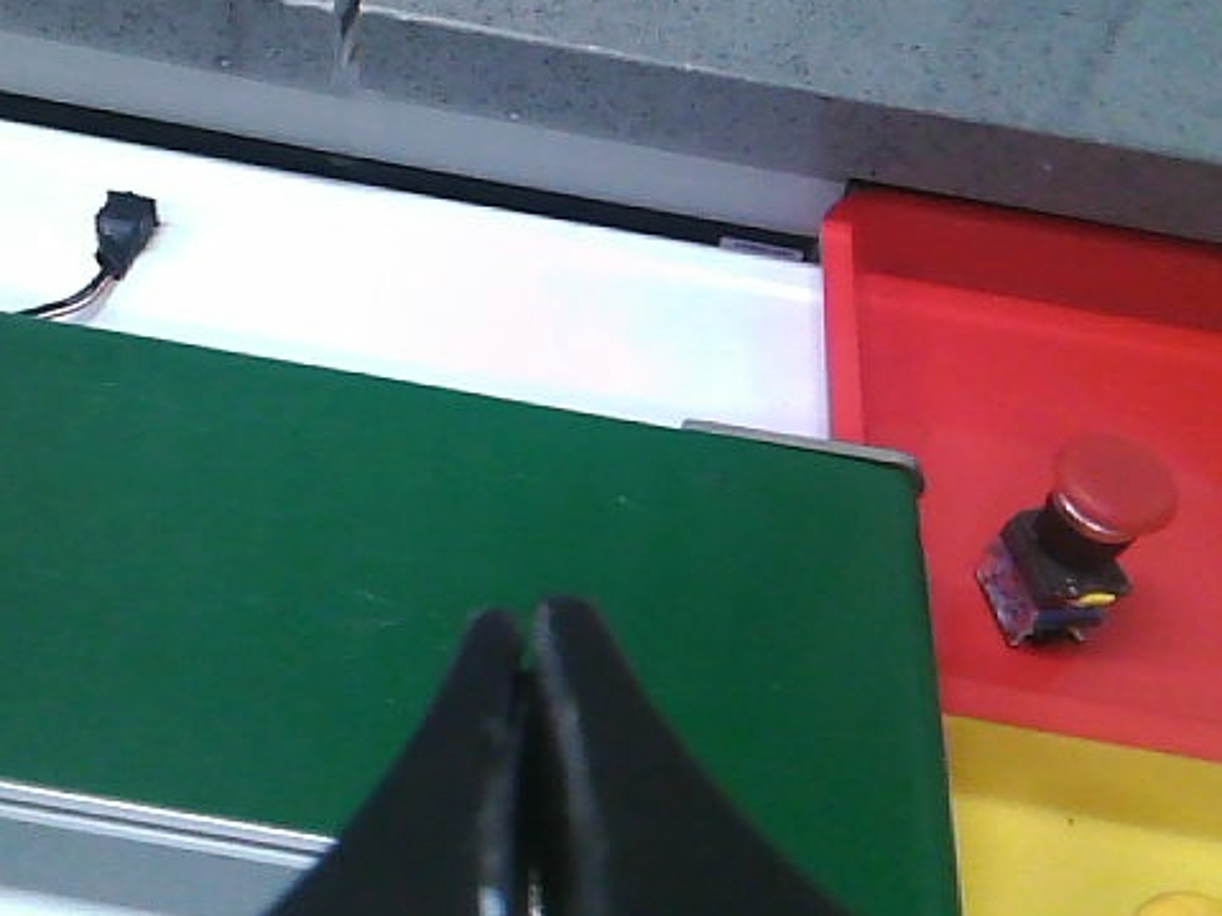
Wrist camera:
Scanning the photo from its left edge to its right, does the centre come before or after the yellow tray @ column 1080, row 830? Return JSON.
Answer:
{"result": "before"}
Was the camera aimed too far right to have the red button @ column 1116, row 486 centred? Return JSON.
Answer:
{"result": "no"}
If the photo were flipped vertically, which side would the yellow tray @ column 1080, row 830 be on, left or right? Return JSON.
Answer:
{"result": "right"}
